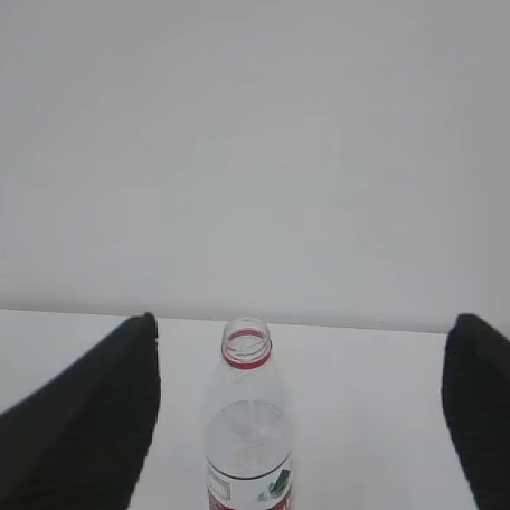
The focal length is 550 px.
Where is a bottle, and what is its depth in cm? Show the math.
Location: (249, 428)
Opposite edges: (202, 413), (287, 413)
Apparent span = 287 - 202 = 85 px
Physical span: about 5.6 cm
Depth = focal length * physical span / apparent span = 550 * 5.6 / 85 = 36.2 cm
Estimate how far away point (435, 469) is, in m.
0.502
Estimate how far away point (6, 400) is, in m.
0.552
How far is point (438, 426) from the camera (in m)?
0.542
